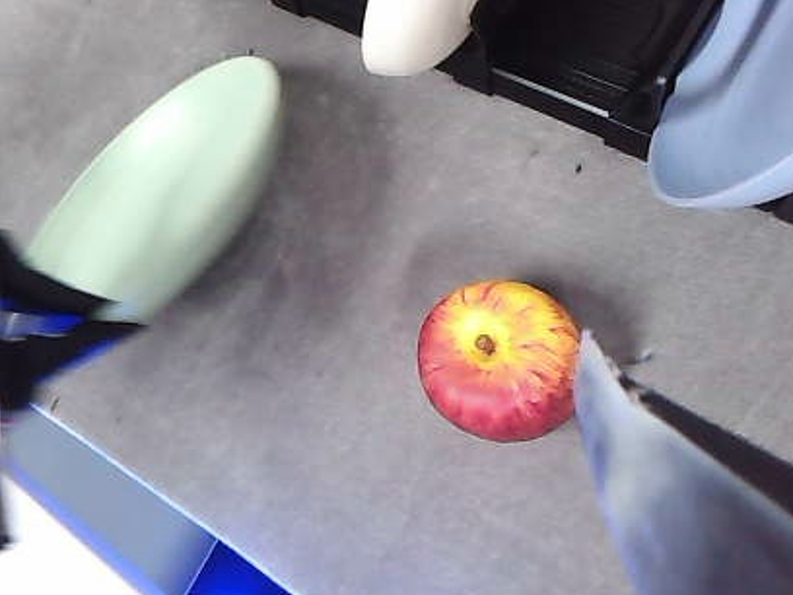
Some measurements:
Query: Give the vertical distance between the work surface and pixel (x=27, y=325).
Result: 16.6 centimeters
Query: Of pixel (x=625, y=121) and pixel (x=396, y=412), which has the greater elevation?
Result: pixel (x=625, y=121)
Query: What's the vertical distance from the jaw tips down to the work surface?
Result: 31.7 centimeters
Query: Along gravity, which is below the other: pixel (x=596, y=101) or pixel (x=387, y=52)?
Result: pixel (x=596, y=101)
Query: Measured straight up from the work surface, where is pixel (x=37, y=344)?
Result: 15.8 centimeters
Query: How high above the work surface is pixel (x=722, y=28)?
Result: 1.9 centimeters
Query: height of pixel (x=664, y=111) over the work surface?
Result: 2.5 centimeters
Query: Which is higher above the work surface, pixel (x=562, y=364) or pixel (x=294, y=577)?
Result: pixel (x=562, y=364)
